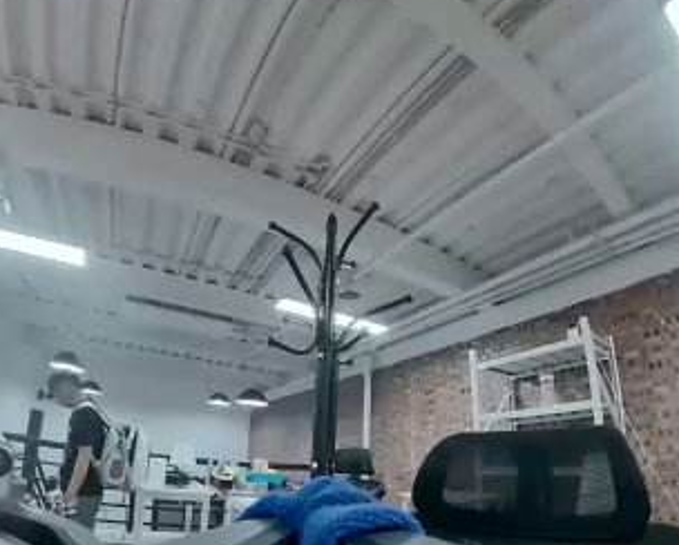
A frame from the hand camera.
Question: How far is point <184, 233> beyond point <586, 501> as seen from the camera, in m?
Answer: Along the optical axis, point <184, 233> is offset behind point <586, 501> by 2.66 meters.

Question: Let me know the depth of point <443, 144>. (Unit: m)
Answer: From the lens, point <443, 144> is about 2.23 meters away.

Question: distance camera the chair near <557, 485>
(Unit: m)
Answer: The camera sees the chair near <557, 485> at a depth of 0.39 meters.

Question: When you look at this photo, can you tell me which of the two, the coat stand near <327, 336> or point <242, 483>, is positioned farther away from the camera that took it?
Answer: Of the coat stand near <327, 336> and point <242, 483>, the more remote from the camera is point <242, 483>.

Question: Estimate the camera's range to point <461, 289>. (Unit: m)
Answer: The distance from the camera to point <461, 289> is 3.29 meters.

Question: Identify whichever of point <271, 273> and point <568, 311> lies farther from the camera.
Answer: Out of point <271, 273> and point <568, 311>, the one further from the camera is point <271, 273>.

